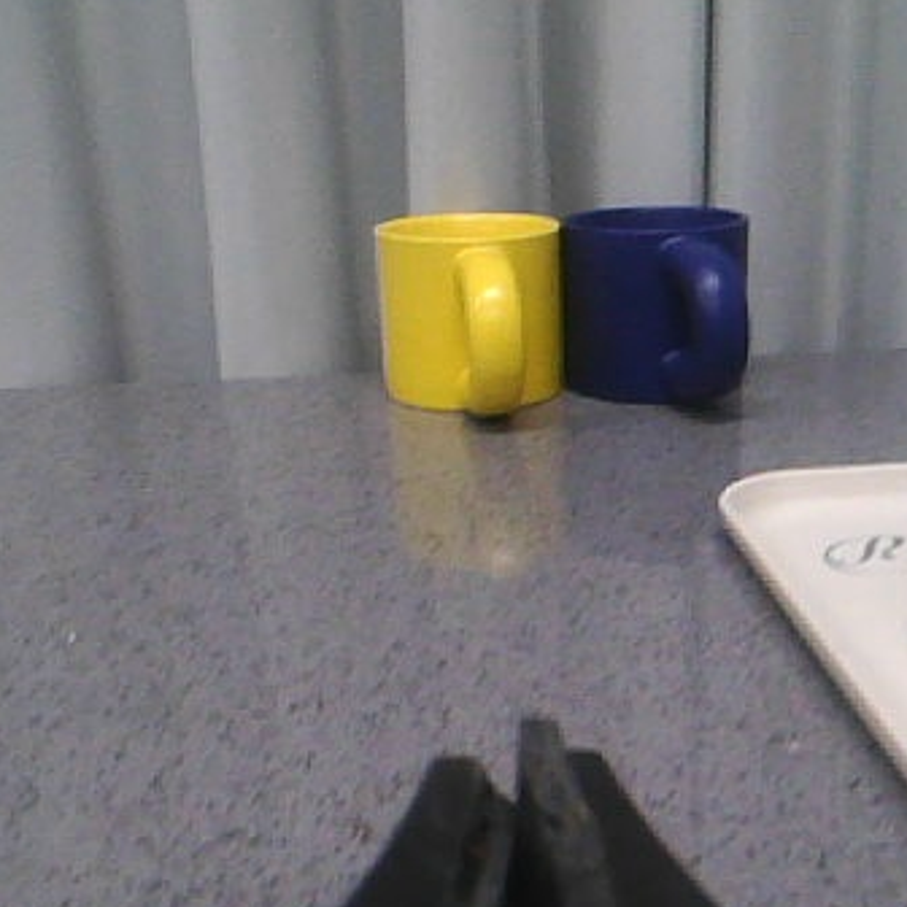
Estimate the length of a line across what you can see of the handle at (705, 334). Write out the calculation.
Physical span ~ 6.7 cm
Endpoints: (703, 241), (707, 397)
Span in pixels = sqrt((707 - 703)**2 + (397 - 241)**2) = 156 px
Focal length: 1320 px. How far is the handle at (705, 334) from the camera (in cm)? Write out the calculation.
Depth = focal length * physical span / span in pixels = 1320 * 6.7 / 156 = 56.7 cm
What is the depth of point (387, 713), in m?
0.340
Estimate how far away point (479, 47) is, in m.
0.644
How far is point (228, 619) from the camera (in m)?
0.399
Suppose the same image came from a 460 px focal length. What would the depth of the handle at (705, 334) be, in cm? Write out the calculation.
Depth = focal length * physical span / span in pixels = 460 * 6.7 / 156 = 19.8 cm
